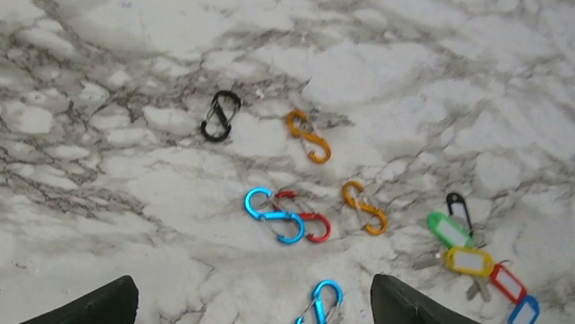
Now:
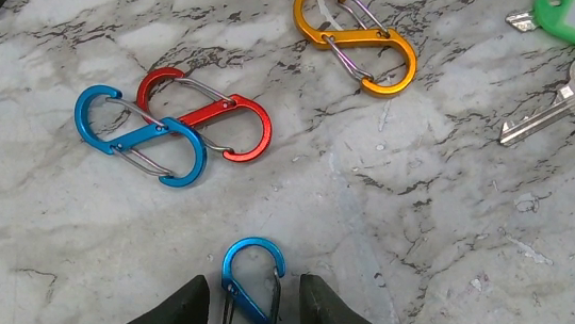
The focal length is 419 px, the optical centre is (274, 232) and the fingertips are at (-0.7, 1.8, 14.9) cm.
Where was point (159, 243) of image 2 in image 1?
[268, 267]
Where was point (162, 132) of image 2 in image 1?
[285, 217]
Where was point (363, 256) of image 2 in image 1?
[357, 300]
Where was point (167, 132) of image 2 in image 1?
[287, 218]
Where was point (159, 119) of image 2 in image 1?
[288, 211]
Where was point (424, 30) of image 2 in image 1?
[388, 214]
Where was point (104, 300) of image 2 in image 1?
[236, 287]
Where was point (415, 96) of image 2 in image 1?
[384, 238]
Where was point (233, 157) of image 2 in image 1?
[312, 238]
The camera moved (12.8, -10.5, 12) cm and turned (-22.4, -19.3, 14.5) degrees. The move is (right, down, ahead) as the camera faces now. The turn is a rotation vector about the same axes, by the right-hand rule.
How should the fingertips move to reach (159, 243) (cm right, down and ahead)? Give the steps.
Same point in image 1: (268, 267)
Lens distortion: small
With the camera's turn undone = (268, 267) rotated by (22.4, 19.3, -14.5) degrees = (405, 77)
Parallax in x = 405 - 159 = 246 px
Pixels from centre = 405 - 274 = 131 px
Depth = (focal length · move right - pixels from centre · move ahead) / parallax = (419 · 12.8 - 131 · 12) / 246 = (5363.2 - 1572) / 246 = 3791.2 / 246 = 15.4 cm
Right of the camera = (x - centre x) · depth / focal length = (159 - 274) · 15.4 / 419 = -4.2 cm
Down from the camera = (y - centre y) · depth / focal length = (243 - 232) · 15.4 / 419 = 0.4 cm
Offset = (right, down, depth) - fingertips = (-4.2, 0.4, 15.4) - (-0.7, 1.8, 14.9) = (-3.5, -1.4, 0.5) cm
Between the fingers? maybe
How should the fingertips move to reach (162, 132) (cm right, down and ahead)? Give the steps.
Same point in image 1: (285, 217)
Lens distortion: small
With the camera's turn undone = (285, 217) rotated by (22.4, 19.3, -14.5) degrees = (414, 11)
Parallax in x = 414 - 162 = 252 px
Pixels from centre = 414 - 274 = 140 px
Depth = (focal length · move right - pixels from centre · move ahead) / parallax = (419 · 12.8 - 140 · 12) / 252 = (5363.2 - 1680) / 252 = 3683.2 / 252 = 14.6 cm
Right of the camera = (x - centre x) · depth / focal length = (162 - 274) · 14.6 / 419 = -3.9 cm
Down from the camera = (y - centre y) · depth / focal length = (132 - 232) · 14.6 / 419 = -3.5 cm
Offset = (right, down, depth) - fingertips = (-3.9, -3.5, 14.6) - (-0.7, 1.8, 14.9) = (-3.2, -5.3, -0.3) cm
Between the fingers? no
